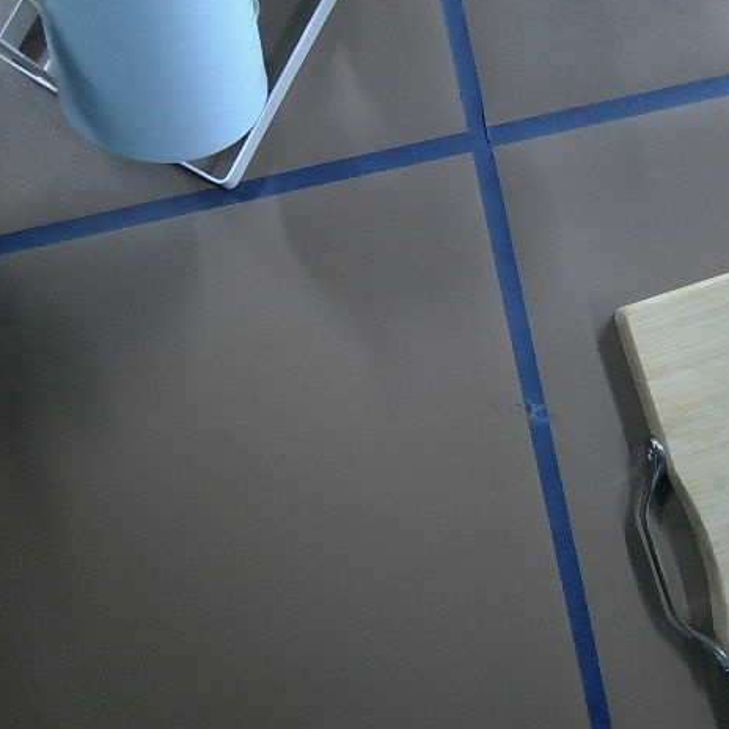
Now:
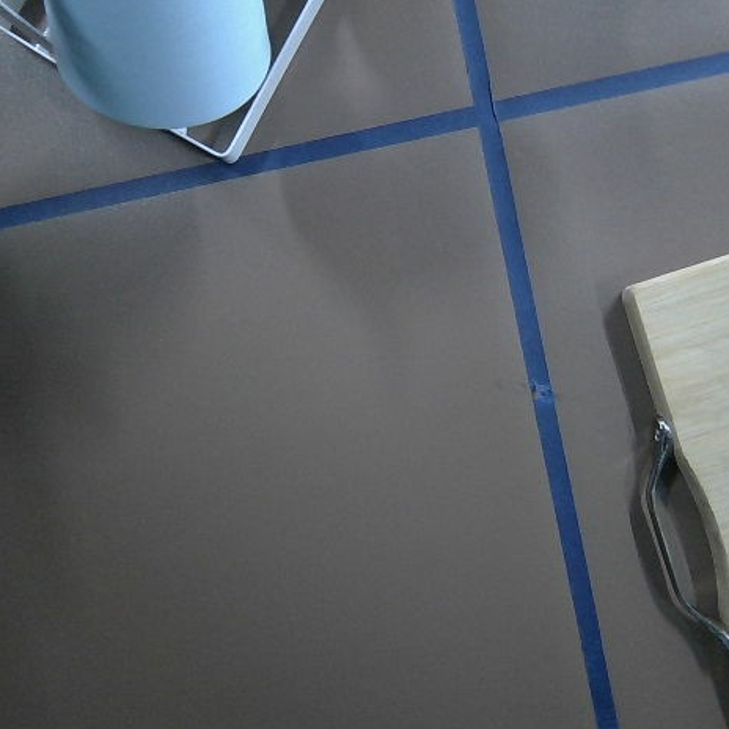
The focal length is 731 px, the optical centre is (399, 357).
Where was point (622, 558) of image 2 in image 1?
[617, 575]
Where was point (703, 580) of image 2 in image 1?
[697, 596]
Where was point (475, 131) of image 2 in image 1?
[469, 156]
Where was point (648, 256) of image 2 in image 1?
[640, 278]
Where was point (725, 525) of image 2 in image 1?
[717, 543]
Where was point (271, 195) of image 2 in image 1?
[269, 220]
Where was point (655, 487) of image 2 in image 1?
[649, 505]
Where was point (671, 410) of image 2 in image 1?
[664, 430]
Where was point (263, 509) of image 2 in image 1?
[263, 529]
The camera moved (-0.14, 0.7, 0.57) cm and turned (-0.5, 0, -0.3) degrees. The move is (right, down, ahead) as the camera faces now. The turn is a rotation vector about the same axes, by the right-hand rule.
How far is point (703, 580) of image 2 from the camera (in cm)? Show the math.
Same point in image 1: (697, 596)
Lens distortion: small
Corrected for the turn = (697, 596) rotated by (0.5, 0, 0.3) degrees = (695, 591)
Shift in y = 591 − 580 = 11 px
Pixels from centre = 591 − 357 = 234 px
Depth = (focal length × move down − pixels from centre × move ahead) ÷ shift = (731 × 0.7 − 234 × 0.57) ÷ 11 = (511.7 − 133.38) ÷ 11 = 378.32 ÷ 11 = 34.4 cm
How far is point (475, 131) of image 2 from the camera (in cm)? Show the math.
Same point in image 1: (469, 156)
Lens distortion: small
Corrected for the turn = (469, 156) rotated by (0.5, 0, 0.3) degrees = (470, 149)
Shift in y = 149 − 131 = 18 px
Pixels from centre = 149 − 357 = -208 px
Depth = (focal length × move down − pixels from centre × move ahead) ÷ shift = (731 × 0.7 − (-208) × 0.57) ÷ 18 = (511.7 − (-118.56)) ÷ 18 = 630.26 ÷ 18 = 35.0 cm
